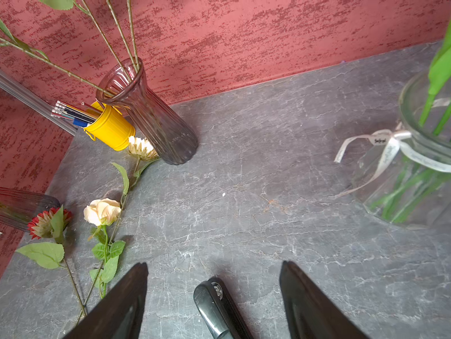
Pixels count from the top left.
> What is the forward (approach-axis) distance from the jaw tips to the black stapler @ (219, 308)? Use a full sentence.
The fingertips would draw level with the black stapler @ (219, 308) after a forward move of 8.6 cm.
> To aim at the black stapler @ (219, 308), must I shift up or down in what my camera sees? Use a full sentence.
Pointing the TCP at the black stapler @ (219, 308) means moving it in the image down.
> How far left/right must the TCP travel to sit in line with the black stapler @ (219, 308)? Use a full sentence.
Measured sideways from the fingers, the position of the black stapler @ (219, 308) is 1.0 cm right.
